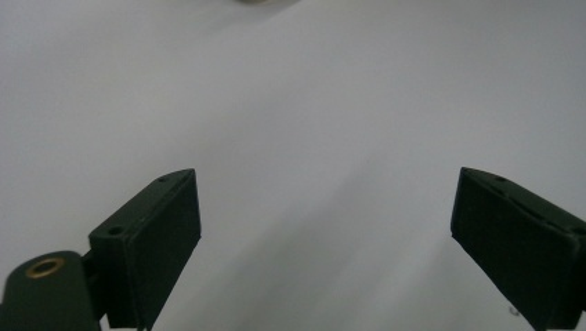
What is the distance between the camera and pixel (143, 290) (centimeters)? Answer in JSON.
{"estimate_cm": 6.6}
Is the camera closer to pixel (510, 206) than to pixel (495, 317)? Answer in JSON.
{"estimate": true}
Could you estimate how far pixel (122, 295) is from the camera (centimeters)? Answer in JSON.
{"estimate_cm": 6.4}
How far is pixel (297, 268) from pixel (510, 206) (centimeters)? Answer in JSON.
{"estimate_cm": 8.9}
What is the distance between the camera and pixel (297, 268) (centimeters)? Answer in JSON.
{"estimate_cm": 13.6}
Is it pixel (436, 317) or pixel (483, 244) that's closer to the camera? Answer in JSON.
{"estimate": "pixel (483, 244)"}
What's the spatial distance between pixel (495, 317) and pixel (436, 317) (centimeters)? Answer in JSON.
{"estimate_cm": 2.5}
